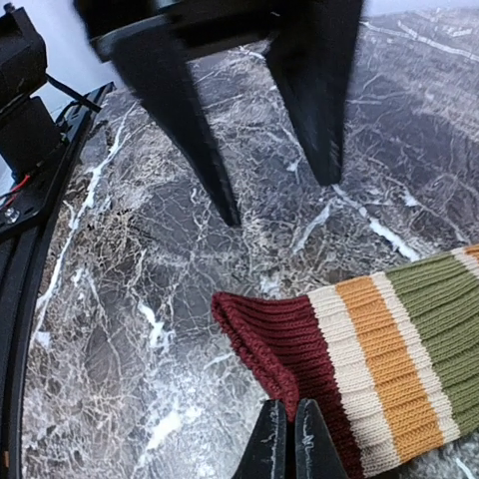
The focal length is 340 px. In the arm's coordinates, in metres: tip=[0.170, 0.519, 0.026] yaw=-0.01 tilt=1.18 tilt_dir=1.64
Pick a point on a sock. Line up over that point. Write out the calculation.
Sock: at (411, 354)
Going straight down, the gripper lands at: (299, 423)
Gap right in the picture: about 0.041 m
Gap up in the picture: about 0.018 m
Picture right, in the arm's axes = (cos(yaw), sin(yaw)) = (cos(-0.01), sin(-0.01)) = (1.000, -0.010)
Picture up, in the arm's axes = (-sin(yaw), cos(yaw)) = (0.010, 1.000)
Move = gap right * picture right + gap up * picture up = 0.041 * (1.000, -0.010) + 0.018 * (0.010, 1.000) = (0.041, 0.018) m
Goal = tip + move = (0.170, 0.519) + (0.041, 0.018) = (0.211, 0.537) m
Distance to move = sqrt(0.041^2 + 0.018^2) = 0.045 m
Lined up already (within 0.02 m)? 0.045 >= 0.02, so no
